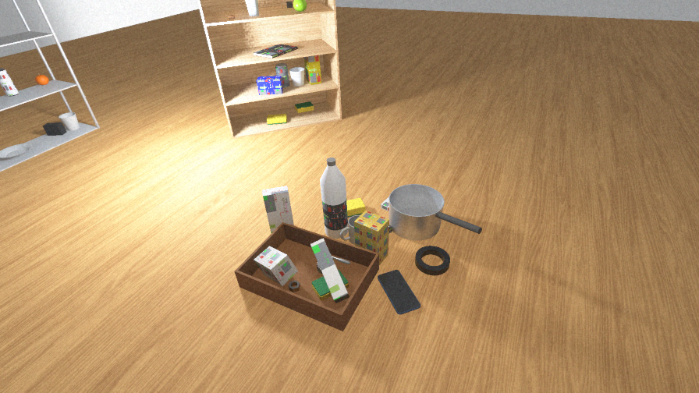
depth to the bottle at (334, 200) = 1.26 meters
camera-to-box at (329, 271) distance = 1.12 meters
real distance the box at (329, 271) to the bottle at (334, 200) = 0.26 meters
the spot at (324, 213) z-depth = 1.31 meters
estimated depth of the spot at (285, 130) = 2.12 meters
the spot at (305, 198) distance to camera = 1.57 meters
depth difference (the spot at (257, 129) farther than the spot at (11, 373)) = 1.13 meters
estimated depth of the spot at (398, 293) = 1.14 meters
